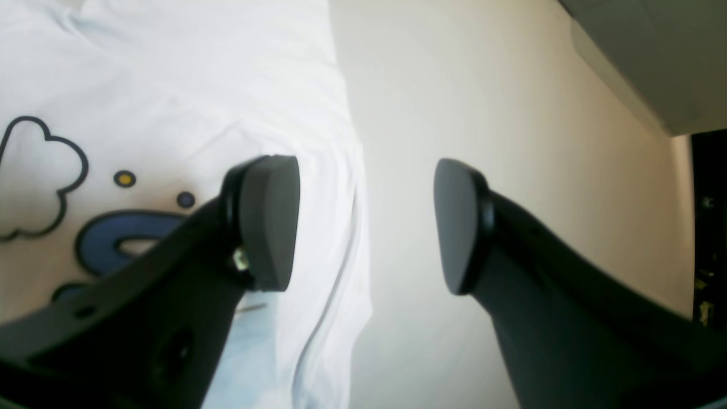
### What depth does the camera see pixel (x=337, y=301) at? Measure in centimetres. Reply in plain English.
It's roughly 28.1 cm from the lens.

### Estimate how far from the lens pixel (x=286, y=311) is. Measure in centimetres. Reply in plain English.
The camera is 25.4 cm from pixel (x=286, y=311).

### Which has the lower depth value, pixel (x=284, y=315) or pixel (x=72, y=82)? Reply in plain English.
Pretty sure it's pixel (x=72, y=82).

